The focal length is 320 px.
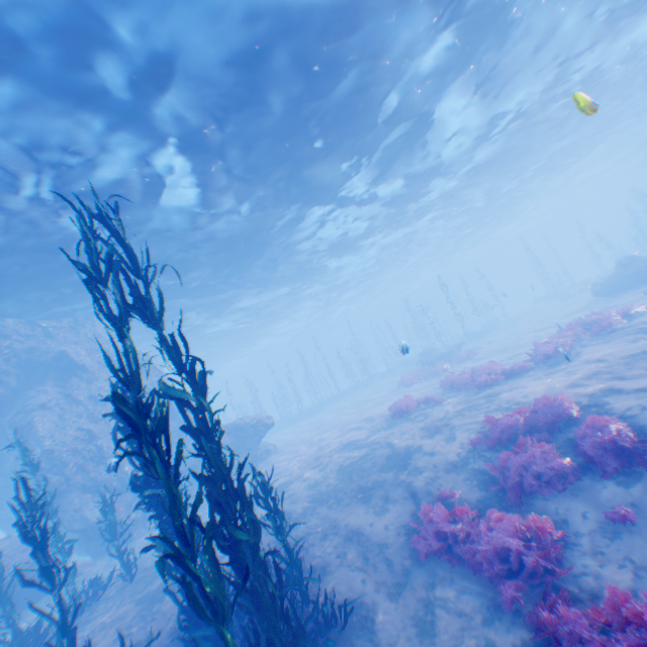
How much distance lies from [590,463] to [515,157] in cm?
2728

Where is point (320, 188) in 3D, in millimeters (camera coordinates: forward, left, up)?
(18094, 141, 7548)

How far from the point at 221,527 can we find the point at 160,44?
11335 mm

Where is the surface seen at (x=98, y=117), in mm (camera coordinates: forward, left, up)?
(9422, 6551, 5992)

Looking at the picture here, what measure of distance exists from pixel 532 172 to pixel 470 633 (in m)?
37.7

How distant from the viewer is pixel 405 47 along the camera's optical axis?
1170cm

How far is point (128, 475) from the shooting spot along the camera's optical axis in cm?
1608

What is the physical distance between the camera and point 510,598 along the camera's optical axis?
206 inches

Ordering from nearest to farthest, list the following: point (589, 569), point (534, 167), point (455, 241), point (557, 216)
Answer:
point (589, 569) → point (534, 167) → point (455, 241) → point (557, 216)

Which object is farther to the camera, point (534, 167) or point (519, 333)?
point (534, 167)

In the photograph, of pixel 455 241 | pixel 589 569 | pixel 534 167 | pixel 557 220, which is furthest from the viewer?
pixel 557 220

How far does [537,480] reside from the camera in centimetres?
682

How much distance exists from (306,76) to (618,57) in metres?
20.2

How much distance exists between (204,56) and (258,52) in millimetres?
1598

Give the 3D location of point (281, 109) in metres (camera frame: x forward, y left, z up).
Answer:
(11.94, 1.55, 7.89)

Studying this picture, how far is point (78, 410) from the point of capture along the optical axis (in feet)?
53.6

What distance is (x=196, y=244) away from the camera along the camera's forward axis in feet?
58.9

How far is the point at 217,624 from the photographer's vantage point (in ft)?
13.2

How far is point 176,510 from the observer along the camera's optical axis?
432 centimetres

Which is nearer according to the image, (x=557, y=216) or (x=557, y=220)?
(x=557, y=216)

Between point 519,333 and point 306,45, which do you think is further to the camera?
point 519,333

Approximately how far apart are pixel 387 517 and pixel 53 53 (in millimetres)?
13876

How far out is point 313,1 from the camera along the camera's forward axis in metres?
8.98
